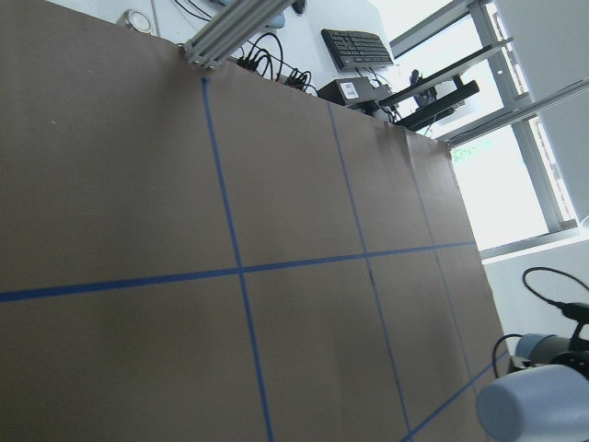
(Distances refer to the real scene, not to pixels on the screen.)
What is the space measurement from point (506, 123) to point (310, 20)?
2.528 ft

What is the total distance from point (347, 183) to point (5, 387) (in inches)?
30.56

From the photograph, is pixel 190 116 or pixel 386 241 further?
pixel 386 241

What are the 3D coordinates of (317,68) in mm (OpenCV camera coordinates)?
(71, -466, 1292)

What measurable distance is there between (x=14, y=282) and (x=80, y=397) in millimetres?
142

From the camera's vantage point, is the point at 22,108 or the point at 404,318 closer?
the point at 22,108

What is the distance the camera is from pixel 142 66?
0.66 m

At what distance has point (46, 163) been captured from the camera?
510 millimetres

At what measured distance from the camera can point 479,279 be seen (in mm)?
1503

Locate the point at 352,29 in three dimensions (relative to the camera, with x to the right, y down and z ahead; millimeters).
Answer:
(211, -712, 1570)

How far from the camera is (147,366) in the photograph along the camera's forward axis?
1.733 ft

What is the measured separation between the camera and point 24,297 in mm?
451

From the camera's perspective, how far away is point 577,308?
0.59 m

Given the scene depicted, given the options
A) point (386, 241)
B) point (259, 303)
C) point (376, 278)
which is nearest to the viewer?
point (259, 303)

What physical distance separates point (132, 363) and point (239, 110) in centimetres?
48.6

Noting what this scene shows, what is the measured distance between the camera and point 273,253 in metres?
0.76

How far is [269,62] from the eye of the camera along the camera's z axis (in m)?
1.01

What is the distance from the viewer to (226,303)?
647mm

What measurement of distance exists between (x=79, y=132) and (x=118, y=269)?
186 mm

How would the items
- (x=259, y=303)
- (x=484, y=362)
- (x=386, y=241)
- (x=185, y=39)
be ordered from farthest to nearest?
(x=484, y=362) → (x=386, y=241) → (x=185, y=39) → (x=259, y=303)

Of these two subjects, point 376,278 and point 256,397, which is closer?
point 256,397

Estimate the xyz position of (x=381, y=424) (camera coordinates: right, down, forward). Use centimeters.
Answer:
(17.2, 39.9, 84.7)

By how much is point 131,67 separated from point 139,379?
448mm
